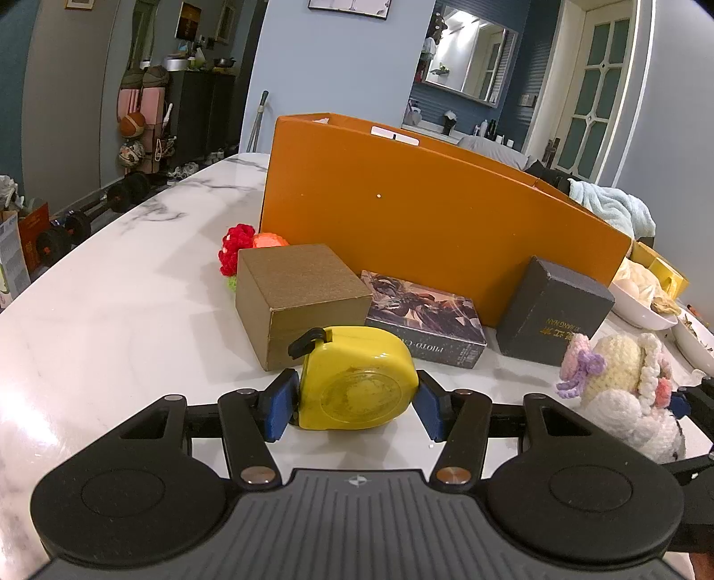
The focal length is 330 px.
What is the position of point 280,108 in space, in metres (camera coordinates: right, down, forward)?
(-0.400, -0.989, 1.483)

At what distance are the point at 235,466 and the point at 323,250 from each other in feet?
0.45

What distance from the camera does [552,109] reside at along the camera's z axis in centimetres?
146.0

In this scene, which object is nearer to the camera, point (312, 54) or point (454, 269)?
point (454, 269)

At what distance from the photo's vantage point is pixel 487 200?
188 mm

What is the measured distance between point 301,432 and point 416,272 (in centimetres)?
13.1

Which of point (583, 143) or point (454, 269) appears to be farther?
point (583, 143)

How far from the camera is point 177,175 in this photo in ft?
7.28

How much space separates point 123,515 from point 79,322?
0.538 ft

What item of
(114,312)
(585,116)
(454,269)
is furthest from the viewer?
(585,116)

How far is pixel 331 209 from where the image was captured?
202 mm

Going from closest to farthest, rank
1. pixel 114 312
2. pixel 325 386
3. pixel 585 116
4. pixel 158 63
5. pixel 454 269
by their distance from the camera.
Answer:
pixel 325 386, pixel 114 312, pixel 454 269, pixel 585 116, pixel 158 63

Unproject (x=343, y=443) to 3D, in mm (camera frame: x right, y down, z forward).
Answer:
(-7, 63, 136)

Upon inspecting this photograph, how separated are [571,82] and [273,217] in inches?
82.80

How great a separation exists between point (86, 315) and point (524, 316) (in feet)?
0.91

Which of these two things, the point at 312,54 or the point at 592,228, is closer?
the point at 592,228

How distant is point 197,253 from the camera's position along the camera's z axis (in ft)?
0.78

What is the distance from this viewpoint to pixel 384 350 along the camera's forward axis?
0.377 feet

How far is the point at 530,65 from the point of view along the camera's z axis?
160.5cm

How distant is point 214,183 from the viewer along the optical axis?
381 mm

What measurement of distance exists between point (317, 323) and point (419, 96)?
7.434 ft

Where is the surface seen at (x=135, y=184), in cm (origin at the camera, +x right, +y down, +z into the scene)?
(-153.9, -80.0, 182.0)

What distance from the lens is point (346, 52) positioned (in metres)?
1.31
